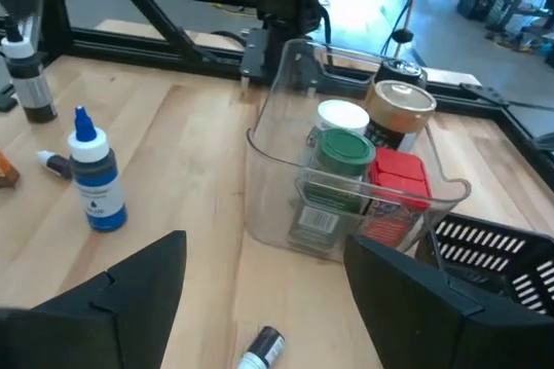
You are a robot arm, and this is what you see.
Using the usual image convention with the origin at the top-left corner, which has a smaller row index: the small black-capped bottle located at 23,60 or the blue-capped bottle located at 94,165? the small black-capped bottle
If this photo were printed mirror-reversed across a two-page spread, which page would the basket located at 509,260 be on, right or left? left
